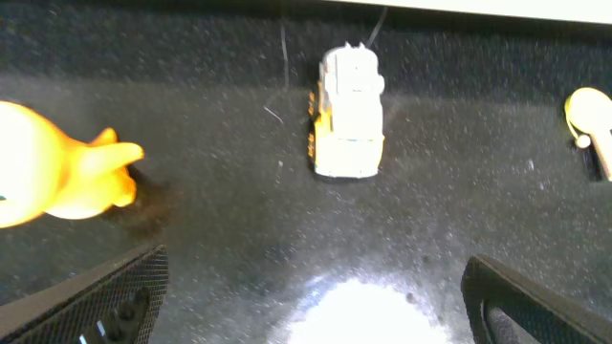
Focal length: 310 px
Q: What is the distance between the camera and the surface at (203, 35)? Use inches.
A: Approximately 12.9 inches
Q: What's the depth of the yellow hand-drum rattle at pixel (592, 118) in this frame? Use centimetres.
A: Approximately 33.3 centimetres
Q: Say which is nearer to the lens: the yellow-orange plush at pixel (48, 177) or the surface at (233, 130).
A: The yellow-orange plush at pixel (48, 177)
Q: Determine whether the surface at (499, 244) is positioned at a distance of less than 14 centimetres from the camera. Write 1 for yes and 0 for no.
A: 0
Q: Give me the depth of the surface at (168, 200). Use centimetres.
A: Approximately 28.1 centimetres
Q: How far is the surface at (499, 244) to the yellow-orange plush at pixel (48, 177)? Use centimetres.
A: Approximately 36.3 centimetres
